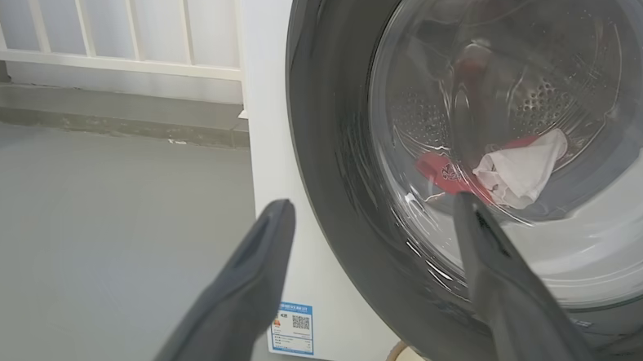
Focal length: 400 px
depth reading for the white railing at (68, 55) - 126.3 cm
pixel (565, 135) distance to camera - 43.7 cm
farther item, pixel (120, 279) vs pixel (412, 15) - pixel (120, 279)
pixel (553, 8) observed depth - 35.8 cm
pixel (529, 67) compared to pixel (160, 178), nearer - pixel (529, 67)
